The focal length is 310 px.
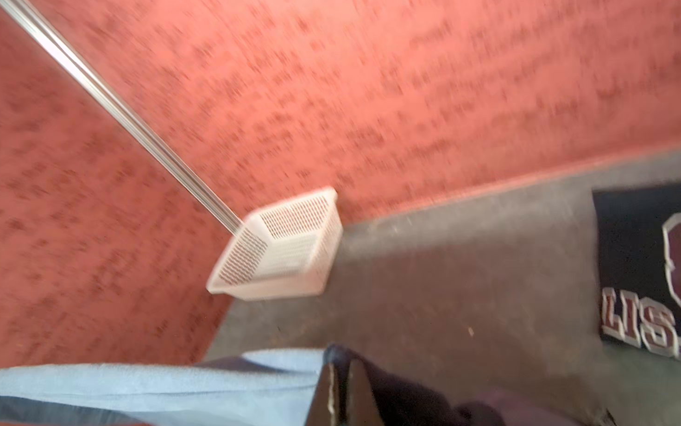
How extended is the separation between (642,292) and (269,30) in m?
0.659

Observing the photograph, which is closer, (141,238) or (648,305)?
(648,305)

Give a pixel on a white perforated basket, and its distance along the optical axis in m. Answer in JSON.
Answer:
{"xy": [282, 250], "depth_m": 0.924}

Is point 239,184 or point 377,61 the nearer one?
point 377,61

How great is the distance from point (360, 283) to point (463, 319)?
23.2 centimetres

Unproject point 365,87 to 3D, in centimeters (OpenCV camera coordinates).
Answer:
(4.7, -22.4, 58.7)

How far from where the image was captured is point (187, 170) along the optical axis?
0.913 meters

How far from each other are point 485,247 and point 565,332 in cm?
17.8

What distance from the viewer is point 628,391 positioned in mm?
354

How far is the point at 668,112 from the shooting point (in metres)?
0.483

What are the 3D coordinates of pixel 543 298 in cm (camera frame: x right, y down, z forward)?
(29.6, 11.6, 46.3)

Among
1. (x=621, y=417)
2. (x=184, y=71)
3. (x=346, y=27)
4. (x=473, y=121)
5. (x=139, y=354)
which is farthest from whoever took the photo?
(x=139, y=354)

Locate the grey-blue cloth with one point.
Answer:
(167,399)

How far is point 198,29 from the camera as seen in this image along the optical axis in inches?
23.58

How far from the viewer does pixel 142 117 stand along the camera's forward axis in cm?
81.5

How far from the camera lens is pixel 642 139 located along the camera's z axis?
1.708 ft

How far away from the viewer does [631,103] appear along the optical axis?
19.21 inches

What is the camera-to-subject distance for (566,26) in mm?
445

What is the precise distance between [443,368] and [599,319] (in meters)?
0.212
